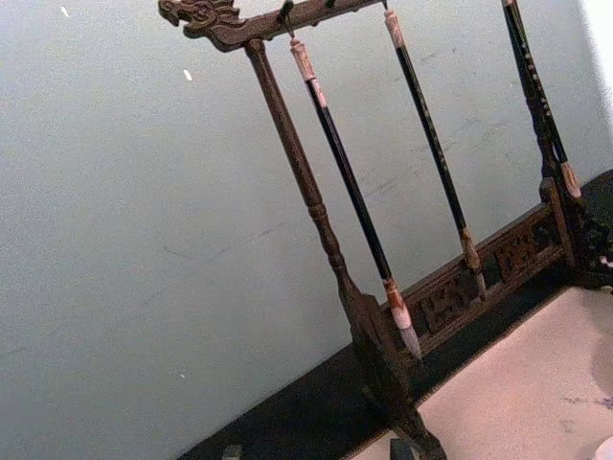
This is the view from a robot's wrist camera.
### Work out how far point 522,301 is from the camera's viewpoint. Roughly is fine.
12 inches

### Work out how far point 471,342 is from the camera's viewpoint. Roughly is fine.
11 inches

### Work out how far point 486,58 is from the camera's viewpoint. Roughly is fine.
19 inches

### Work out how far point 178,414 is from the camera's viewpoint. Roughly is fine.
15 inches

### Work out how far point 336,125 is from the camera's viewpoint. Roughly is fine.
16 inches

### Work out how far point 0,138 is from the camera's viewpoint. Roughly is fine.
12 inches

